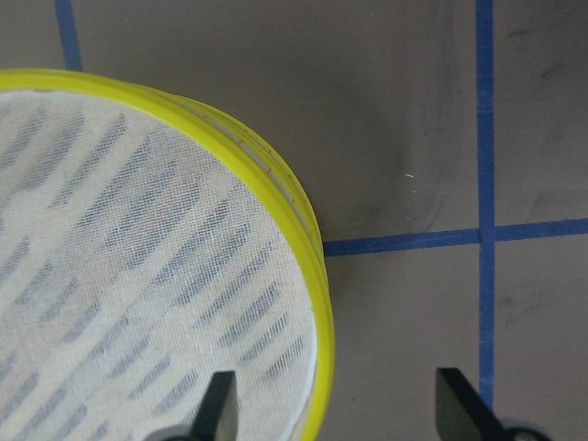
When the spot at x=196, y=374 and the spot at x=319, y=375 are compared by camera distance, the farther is the spot at x=196, y=374.
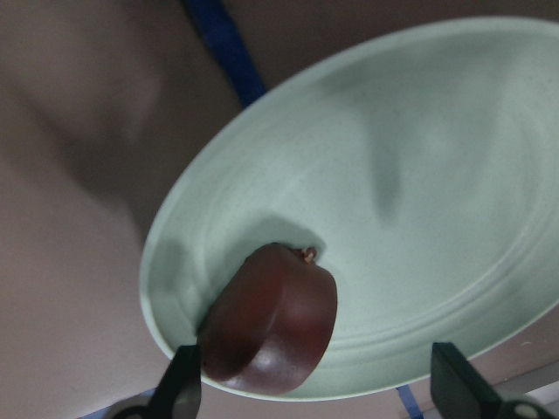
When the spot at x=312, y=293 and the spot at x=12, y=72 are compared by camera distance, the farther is the spot at x=312, y=293.
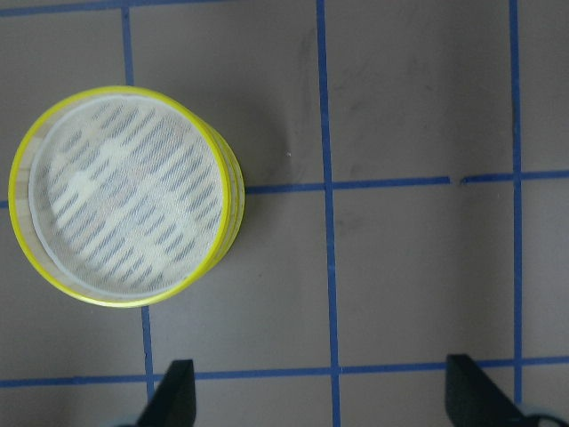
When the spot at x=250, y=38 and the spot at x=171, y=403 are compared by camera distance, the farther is the spot at x=250, y=38.
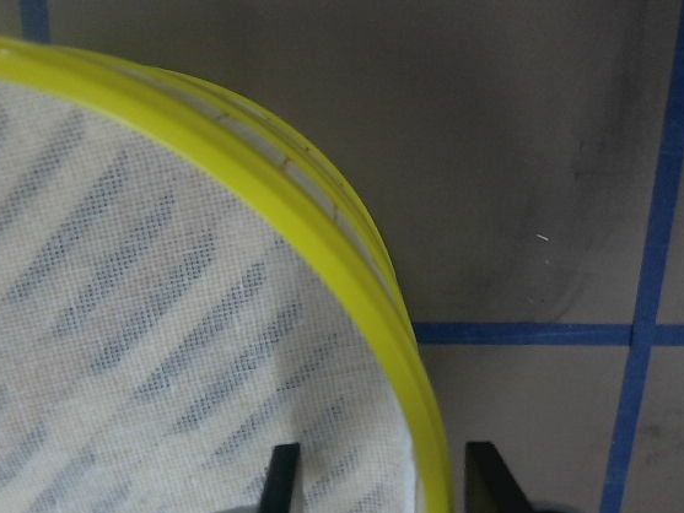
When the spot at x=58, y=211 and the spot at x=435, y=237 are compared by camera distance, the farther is the spot at x=435, y=237.
